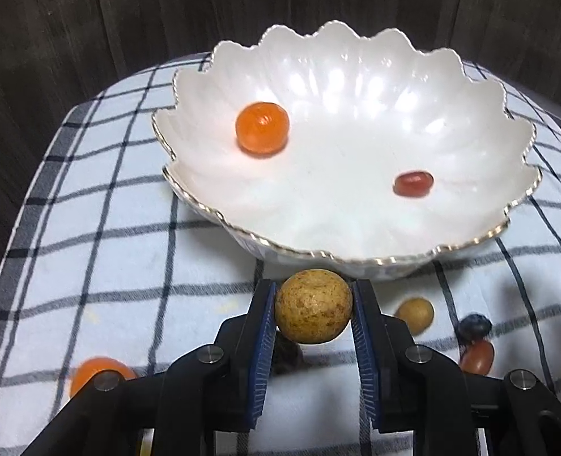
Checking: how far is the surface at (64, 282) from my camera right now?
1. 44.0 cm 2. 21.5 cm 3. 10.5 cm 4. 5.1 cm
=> 2
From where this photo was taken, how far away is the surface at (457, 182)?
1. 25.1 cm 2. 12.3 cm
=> 1
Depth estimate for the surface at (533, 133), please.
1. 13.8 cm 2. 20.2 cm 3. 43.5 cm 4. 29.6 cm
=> 2
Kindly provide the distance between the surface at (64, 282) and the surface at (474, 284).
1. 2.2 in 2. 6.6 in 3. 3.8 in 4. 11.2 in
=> 4
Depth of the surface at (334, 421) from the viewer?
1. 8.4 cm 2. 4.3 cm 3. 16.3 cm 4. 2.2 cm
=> 3
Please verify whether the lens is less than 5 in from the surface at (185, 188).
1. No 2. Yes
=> 1
